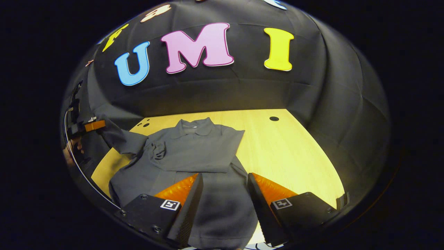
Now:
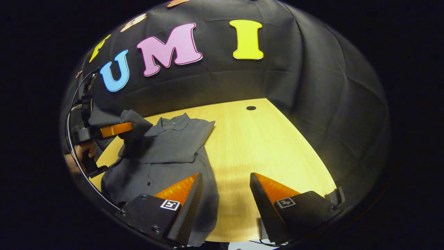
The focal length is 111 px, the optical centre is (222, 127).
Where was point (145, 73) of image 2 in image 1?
[168, 70]
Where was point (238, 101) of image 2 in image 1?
[260, 109]
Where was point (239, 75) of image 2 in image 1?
[267, 84]
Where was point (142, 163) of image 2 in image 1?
[164, 169]
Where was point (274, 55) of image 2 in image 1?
[300, 68]
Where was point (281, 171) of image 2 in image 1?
[306, 181]
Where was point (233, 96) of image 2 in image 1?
[256, 104]
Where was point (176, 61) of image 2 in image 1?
[205, 61]
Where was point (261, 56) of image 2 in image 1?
[290, 68]
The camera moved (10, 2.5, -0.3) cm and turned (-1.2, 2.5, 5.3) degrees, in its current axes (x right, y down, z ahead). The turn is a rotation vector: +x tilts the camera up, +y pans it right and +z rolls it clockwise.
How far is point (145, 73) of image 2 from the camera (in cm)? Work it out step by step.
Same point in image 1: (168, 70)
Lens distortion: too large to triangulate
Depth ~ 45.9 cm
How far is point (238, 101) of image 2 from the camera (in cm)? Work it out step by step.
Same point in image 1: (260, 109)
Lens distortion: too large to triangulate
Depth ~ 68.3 cm
